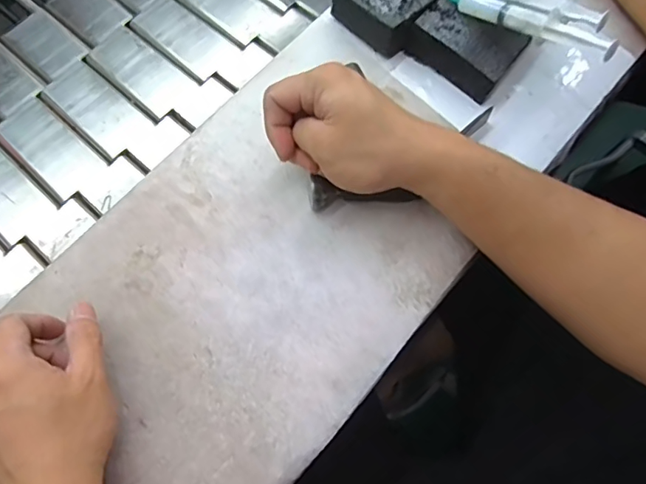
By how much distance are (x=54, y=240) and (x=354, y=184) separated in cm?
29.2

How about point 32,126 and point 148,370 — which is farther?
point 32,126

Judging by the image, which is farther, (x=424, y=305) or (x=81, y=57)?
(x=81, y=57)

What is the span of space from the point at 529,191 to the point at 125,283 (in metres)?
0.300

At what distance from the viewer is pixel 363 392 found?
36.1 cm

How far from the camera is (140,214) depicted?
0.398 meters

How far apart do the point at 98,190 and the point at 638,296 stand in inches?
17.60

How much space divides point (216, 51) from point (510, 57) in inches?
11.64

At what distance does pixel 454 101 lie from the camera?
1.476 feet

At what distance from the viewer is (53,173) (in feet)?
1.541

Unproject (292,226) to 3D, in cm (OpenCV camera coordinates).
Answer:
(-2.6, -1.2, 40.0)

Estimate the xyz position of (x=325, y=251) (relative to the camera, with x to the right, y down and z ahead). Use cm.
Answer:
(0.0, 0.8, 39.3)

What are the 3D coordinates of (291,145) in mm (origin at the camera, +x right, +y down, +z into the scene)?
(-24, -71, 364)

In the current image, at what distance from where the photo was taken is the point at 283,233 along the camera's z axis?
15.66 inches

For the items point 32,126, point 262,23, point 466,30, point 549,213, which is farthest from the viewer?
point 262,23

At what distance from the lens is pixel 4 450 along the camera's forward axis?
268 mm

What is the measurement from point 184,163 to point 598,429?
0.442m

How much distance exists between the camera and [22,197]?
1.505 ft

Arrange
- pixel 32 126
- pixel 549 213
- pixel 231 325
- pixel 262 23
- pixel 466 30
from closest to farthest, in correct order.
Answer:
pixel 549 213, pixel 231 325, pixel 466 30, pixel 32 126, pixel 262 23

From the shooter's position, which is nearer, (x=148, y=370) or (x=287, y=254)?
(x=148, y=370)

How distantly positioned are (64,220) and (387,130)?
319mm

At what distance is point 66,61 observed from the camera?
522 millimetres

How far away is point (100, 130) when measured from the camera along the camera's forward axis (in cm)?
49.0
